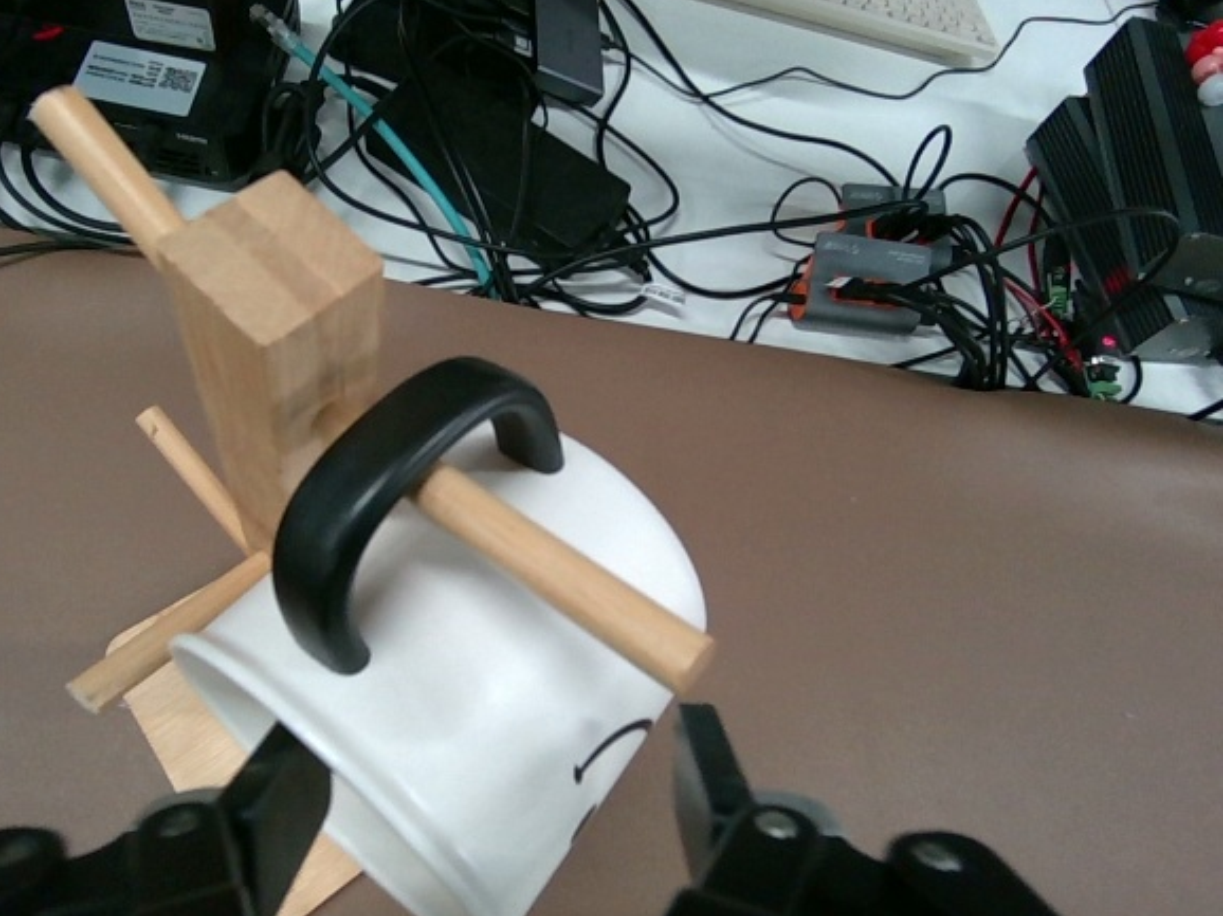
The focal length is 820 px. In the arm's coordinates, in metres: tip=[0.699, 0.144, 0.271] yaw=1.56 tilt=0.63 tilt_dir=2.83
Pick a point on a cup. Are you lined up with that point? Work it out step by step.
Cup: pixel (487, 722)
Going straight down, the gripper lands at: (501, 765)
Gap right in the picture ≈ -0.006 m
Gap up in the picture ≈ 0.004 m
Picture right, in the arm's axes = (cos(yaw), sin(yaw)) = (cos(1.56), sin(1.56)) = (0.011, 1.000)
Picture up, in the arm's axes = (-sin(yaw), cos(yaw)) = (-1.000, 0.011)
Move = gap right × picture right + gap up × picture up = -0.006 × (0.011, 1.000) + 0.004 × (-1.000, 0.011) = (-0.004, -0.006) m
Target = tip + move = (0.699, 0.144) + (-0.004, -0.006) = (0.695, 0.138) m
Length of the move = √((-0.004)² + (-0.006)²) = 0.007 m
Lined up (within 0.02 m)? 0.007 < 0.02, so yes
